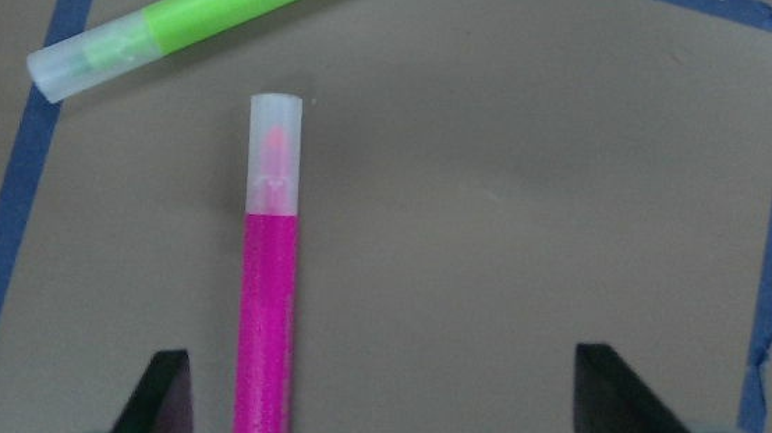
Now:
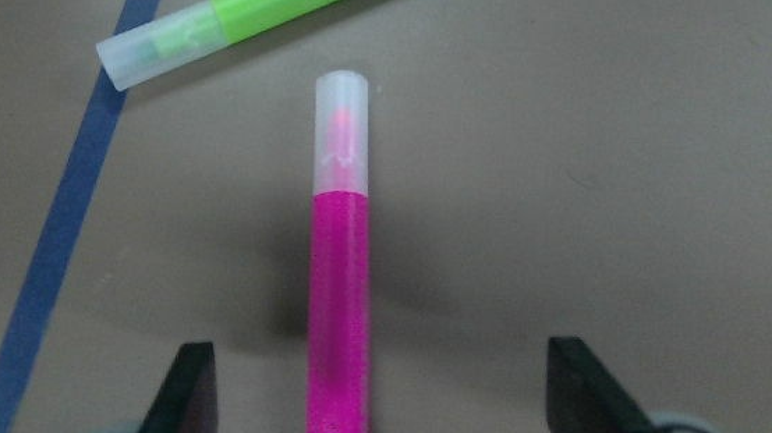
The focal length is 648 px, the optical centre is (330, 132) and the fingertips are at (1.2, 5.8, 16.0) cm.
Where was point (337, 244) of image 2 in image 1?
[267, 264]
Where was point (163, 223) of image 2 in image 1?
[102, 233]
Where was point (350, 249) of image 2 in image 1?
[278, 269]
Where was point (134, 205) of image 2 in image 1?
[73, 215]
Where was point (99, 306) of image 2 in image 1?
[44, 311]
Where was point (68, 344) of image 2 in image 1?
[17, 345]
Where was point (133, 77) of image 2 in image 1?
[65, 89]
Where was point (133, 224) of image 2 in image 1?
[73, 234]
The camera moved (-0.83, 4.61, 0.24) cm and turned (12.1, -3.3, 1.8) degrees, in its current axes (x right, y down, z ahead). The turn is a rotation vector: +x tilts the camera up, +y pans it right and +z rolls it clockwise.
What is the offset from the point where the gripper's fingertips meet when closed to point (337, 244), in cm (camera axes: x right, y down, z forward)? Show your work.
In image 1: (267, 264)
Lens distortion: small
Corrected for the turn = (267, 264) rotated by (-12.1, 3.3, -1.8) degrees = (308, 416)
Disparity in y = 416 - 244 = 172 px
Pixels from centre = 416 - 132 = 284 px
Depth = (focal length * move down - pixels from centre * move ahead) / disparity = (648 * 4.61 - 284 * 0.24) / 172 = (2987.28 - 68.16) / 172 = 2919.12 / 172 = 17.0 cm
Right of the camera = (x - centre x) * depth / focal length = (337 - 330) * 17.0 / 648 = 0.2 cm
Down from the camera = (y - centre y) * depth / focal length = (244 - 132) * 17.0 / 648 = 2.9 cm
From the fingertips = (right, down, depth) - fingertips = (0.2, 2.9, 17.0) - (1.2, 5.8, 16.0) = (-1.0, -2.9, 1.0) cm
Is that point where the fingertips would close? no
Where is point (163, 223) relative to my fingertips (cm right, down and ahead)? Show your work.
In image 1: (102, 233)
Lens distortion: small
Corrected for the turn = (102, 233) rotated by (-12.1, 3.3, -1.8) degrees = (137, 384)
Disparity in y = 384 - 223 = 161 px
Pixels from centre = 384 - 132 = 252 px
Depth = (focal length * move down - pixels from centre * move ahead) / disparity = (648 * 4.61 - 252 * 0.24) / 161 = (2987.28 - 60.48) / 161 = 2926.8 / 161 = 18.2 cm
Right of the camera = (x - centre x) * depth / focal length = (163 - 330) * 18.2 / 648 = -4.7 cm
Down from the camera = (y - centre y) * depth / focal length = (223 - 132) * 18.2 / 648 = 2.6 cm
From the fingertips = (right, down, depth) - fingertips = (-4.7, 2.6, 18.2) - (1.2, 5.8, 16.0) = (-5.9, -3.2, 2.2) cm
Is that point where the fingertips would close? no
